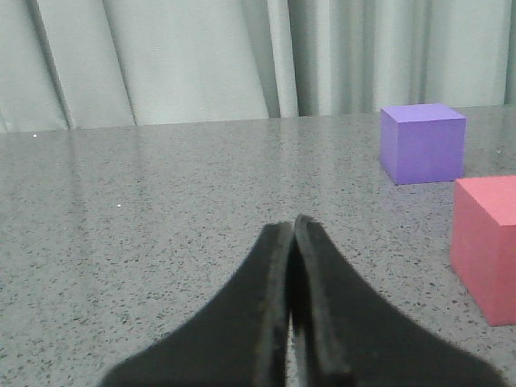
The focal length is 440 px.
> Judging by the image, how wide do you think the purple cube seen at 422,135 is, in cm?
7.7
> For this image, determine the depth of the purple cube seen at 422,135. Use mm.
392
